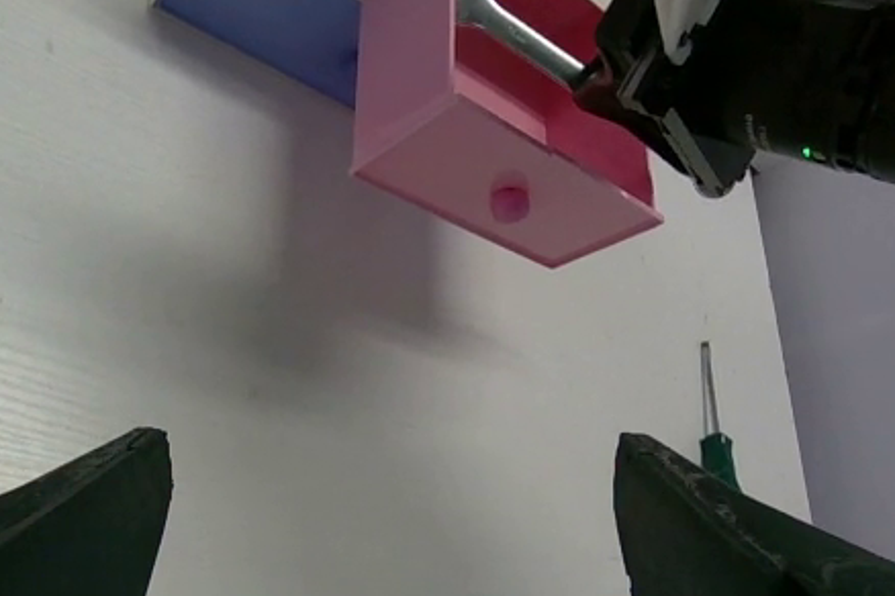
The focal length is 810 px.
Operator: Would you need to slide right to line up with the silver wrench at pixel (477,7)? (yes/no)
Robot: Yes
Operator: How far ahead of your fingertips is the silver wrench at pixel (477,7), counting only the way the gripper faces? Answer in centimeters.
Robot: 28.5
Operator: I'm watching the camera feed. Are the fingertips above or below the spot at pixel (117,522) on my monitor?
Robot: Above
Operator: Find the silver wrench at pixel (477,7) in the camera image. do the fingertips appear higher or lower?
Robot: Lower
